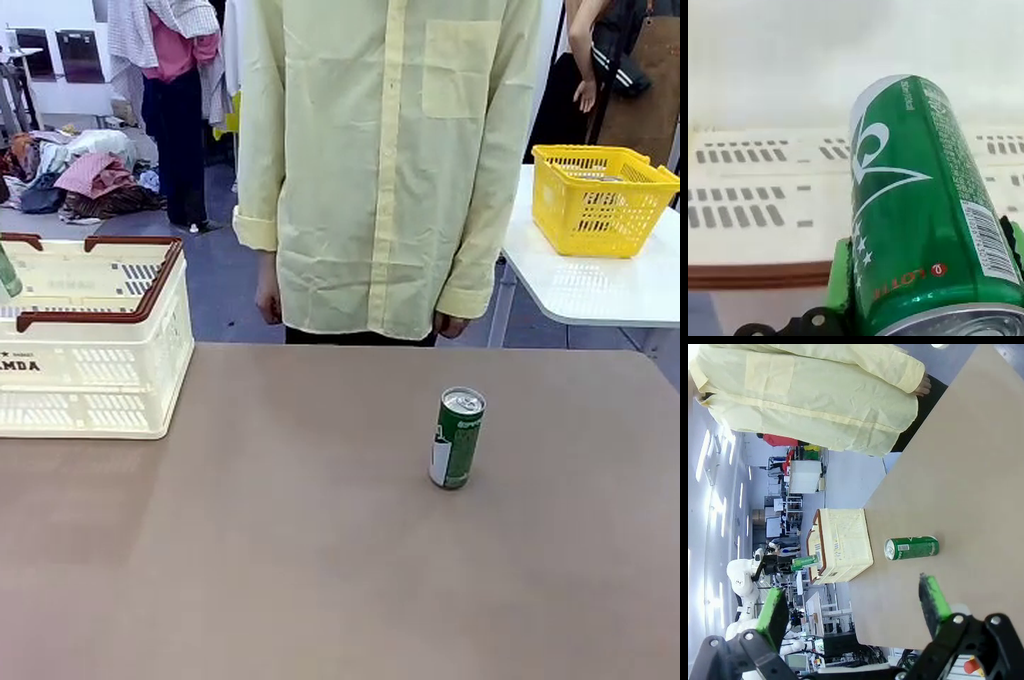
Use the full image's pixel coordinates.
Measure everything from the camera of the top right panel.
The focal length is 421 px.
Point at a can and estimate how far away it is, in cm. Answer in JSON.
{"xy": [927, 213], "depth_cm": 13.5}
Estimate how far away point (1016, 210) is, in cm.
29.8
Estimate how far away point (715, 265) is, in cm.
21.0
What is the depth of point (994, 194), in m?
0.32
